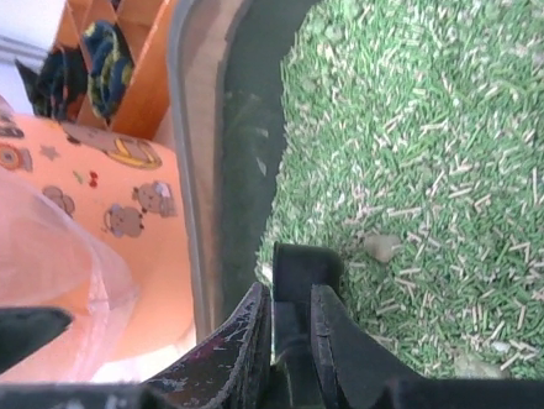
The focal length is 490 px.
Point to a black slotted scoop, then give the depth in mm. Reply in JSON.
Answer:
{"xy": [307, 262], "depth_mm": 177}

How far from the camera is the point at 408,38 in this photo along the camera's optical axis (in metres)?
0.263

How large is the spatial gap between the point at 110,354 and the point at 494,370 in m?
0.267

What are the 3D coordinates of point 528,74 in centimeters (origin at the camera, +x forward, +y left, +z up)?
(21.8, -11.9, 6.0)

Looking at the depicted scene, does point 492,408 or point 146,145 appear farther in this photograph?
point 146,145

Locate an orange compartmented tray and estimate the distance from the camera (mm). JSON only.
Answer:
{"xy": [153, 68], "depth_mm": 484}

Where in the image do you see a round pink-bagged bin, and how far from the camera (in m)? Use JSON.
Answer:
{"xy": [14, 235], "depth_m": 0.300}

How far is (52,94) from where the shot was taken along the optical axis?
63.0cm

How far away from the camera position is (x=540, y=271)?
0.187 meters

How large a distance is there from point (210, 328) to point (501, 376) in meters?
0.158

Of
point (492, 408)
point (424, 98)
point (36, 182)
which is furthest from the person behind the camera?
point (36, 182)

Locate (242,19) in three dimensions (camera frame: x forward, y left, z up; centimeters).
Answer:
(29.8, 1.7, 11.1)

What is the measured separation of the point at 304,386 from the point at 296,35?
273 mm

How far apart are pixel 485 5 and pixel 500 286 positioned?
0.462 feet

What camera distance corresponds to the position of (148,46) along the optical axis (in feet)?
1.524

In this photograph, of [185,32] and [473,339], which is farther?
[185,32]

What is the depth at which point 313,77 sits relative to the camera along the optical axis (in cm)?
32.8

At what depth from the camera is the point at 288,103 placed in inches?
13.59

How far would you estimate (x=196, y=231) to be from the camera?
281 mm

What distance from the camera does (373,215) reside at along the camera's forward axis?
0.810 feet
